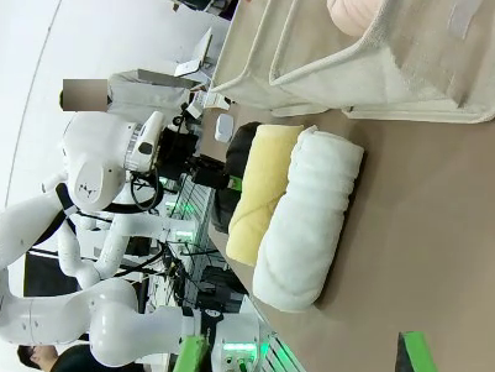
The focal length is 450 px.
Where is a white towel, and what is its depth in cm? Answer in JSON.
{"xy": [298, 250], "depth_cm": 49.3}
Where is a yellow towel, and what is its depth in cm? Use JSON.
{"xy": [264, 182], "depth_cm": 64.9}
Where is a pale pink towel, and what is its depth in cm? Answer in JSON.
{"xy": [354, 0], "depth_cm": 43.8}
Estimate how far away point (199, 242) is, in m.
2.05
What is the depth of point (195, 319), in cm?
99.6
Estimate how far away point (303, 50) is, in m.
0.53
